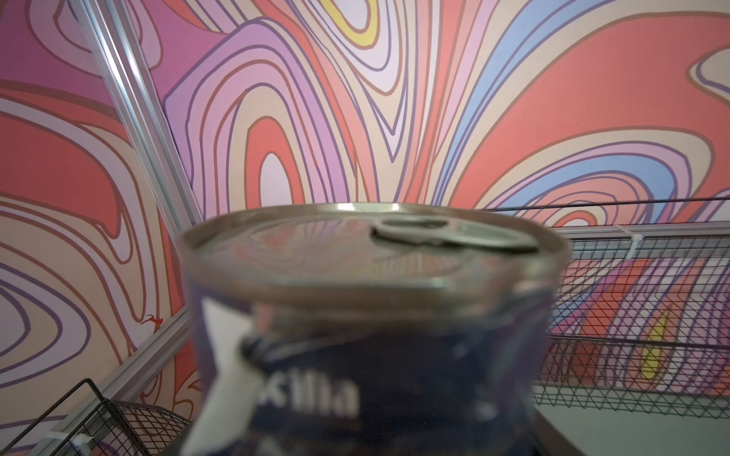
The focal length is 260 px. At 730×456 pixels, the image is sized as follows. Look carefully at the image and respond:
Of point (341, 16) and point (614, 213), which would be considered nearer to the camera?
point (341, 16)

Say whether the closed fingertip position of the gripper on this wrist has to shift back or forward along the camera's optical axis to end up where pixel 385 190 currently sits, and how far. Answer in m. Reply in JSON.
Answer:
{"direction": "forward", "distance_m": 0.289}

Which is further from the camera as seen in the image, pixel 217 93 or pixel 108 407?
pixel 217 93

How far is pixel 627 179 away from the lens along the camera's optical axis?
339 mm

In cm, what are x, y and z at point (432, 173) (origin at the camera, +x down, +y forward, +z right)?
(-6.6, 36.7, 9.3)

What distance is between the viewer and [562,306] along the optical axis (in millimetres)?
419

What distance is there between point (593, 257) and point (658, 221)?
119 millimetres

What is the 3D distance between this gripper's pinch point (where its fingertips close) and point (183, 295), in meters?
0.452

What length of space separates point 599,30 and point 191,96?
0.517 meters

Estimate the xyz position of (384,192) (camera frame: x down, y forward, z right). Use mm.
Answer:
(-43, 384, 26)

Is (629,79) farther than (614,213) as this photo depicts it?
No

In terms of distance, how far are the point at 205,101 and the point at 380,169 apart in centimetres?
26.5

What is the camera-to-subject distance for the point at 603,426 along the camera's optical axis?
23.7 centimetres

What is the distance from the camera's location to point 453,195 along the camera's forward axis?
1.228 ft

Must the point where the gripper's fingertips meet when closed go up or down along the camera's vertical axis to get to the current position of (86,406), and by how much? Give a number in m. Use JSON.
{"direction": "down", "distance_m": 0.137}

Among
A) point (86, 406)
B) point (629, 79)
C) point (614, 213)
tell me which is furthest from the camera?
point (614, 213)

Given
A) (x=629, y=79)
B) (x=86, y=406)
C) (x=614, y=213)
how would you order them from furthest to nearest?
1. (x=614, y=213)
2. (x=629, y=79)
3. (x=86, y=406)

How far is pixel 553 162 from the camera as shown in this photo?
343mm

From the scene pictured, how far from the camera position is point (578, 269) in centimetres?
39.2

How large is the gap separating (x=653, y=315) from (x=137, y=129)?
0.814m

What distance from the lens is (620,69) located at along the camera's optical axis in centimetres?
29.7

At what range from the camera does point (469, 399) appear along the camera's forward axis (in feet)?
0.241

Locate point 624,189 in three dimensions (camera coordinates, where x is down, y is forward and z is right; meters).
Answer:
(-0.042, 0.343, 0.345)

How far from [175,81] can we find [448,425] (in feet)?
1.543

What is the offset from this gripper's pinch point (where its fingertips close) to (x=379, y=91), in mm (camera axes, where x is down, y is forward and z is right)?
(-213, 241, 16)

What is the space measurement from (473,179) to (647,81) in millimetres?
212

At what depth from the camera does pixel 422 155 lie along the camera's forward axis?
0.359m
